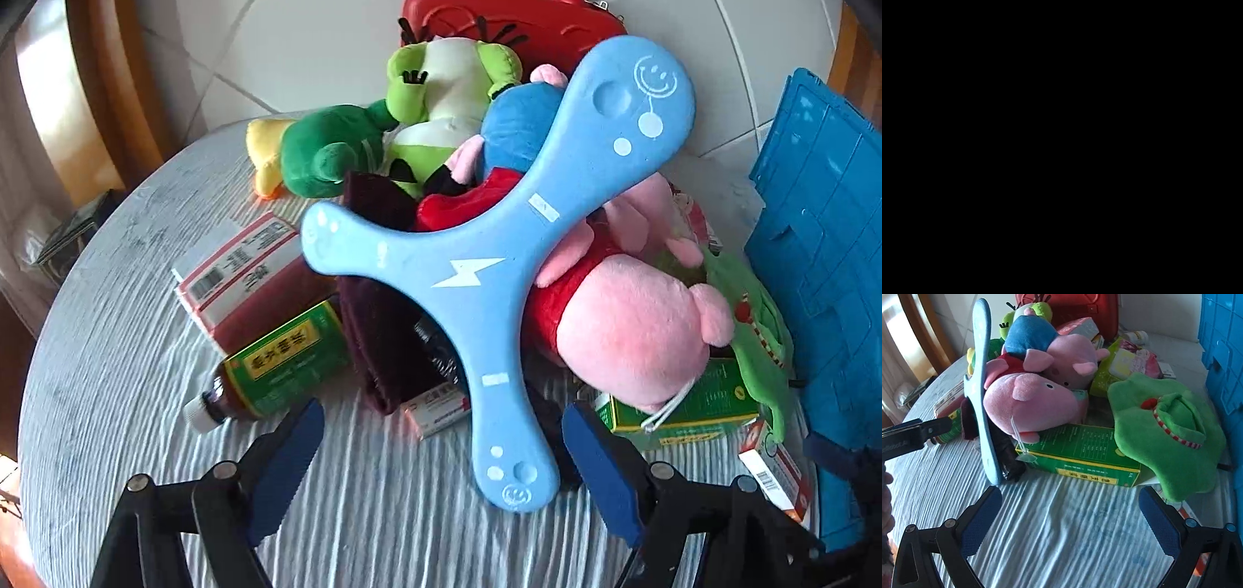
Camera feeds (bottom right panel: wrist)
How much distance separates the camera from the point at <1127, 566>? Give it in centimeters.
14.5
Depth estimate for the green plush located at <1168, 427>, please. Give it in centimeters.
16.5
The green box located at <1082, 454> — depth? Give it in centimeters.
18.3
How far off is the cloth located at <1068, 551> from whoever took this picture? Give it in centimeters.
17.0
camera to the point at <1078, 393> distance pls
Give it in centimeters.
24.7
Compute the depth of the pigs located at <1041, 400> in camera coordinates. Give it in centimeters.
17.3
